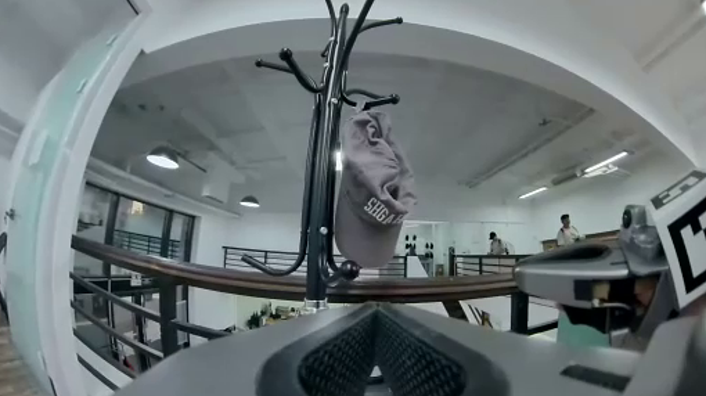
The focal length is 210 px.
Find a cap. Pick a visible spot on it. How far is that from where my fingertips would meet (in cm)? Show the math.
Where the fingertips would meet: pixel (386, 300), depth ≈ 11.0 cm
Cap: pixel (373, 190), depth ≈ 28.1 cm
Ahead = object depth - fingertip depth = 28.1 - 11.0 = 17.1 cm
Right of the fingertips ≈ -0.7 cm
Down from the fingertips ≈ -7.2 cm
Distance = √(ahead² + right² + down²) = √(17.1² + (-0.7)² + (-7.2)²) = 18.6 cm
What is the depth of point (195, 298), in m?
4.601
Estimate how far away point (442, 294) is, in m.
0.625
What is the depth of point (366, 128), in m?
0.324
